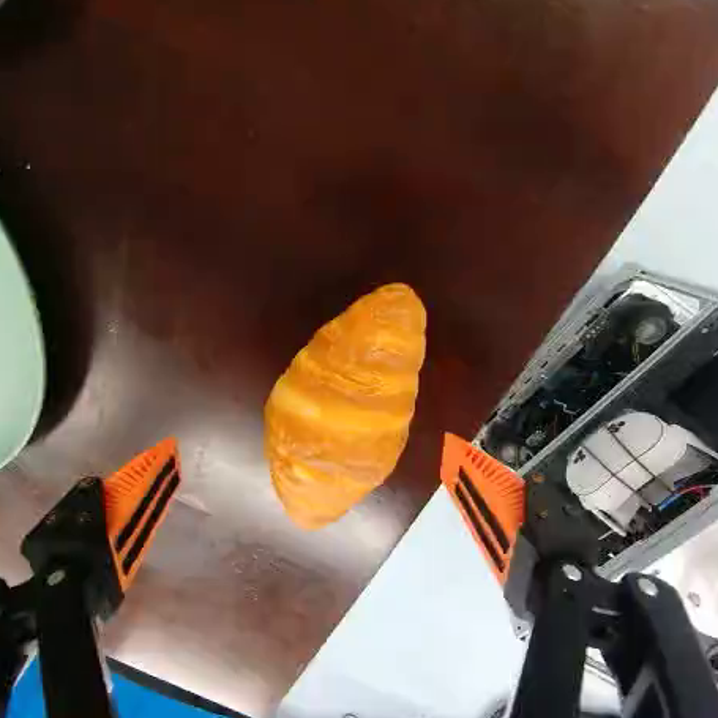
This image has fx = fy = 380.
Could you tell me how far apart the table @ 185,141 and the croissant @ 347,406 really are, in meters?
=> It's about 0.137 m.
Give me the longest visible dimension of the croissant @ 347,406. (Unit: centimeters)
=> Approximately 10.9 cm.
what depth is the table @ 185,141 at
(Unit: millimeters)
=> Close to 167 mm.
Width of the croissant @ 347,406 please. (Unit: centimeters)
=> Probably around 6.5 cm.
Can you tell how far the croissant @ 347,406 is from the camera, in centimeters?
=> Close to 15.9 cm.
